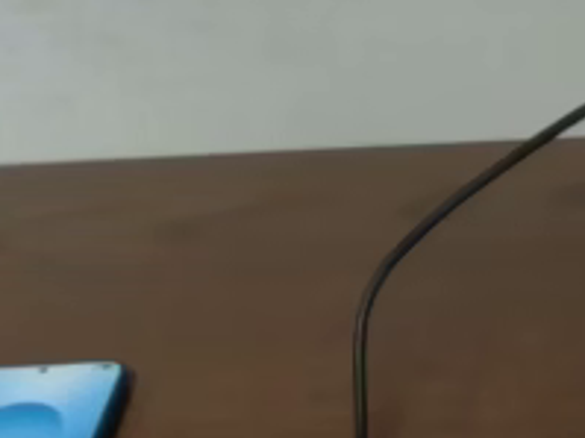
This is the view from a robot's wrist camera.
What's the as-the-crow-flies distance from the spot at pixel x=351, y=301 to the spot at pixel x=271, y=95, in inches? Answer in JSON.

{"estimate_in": 8.2}

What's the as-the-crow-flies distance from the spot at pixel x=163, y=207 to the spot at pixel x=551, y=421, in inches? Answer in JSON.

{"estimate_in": 11.2}

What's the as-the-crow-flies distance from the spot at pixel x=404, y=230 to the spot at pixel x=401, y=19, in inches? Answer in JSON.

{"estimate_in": 6.0}

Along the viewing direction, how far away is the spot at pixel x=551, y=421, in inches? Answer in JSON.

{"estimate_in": 14.2}

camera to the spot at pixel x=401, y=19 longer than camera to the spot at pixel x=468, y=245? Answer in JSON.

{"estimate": true}

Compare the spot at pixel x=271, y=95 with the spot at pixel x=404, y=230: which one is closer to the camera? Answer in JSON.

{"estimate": "spot at pixel x=404, y=230"}

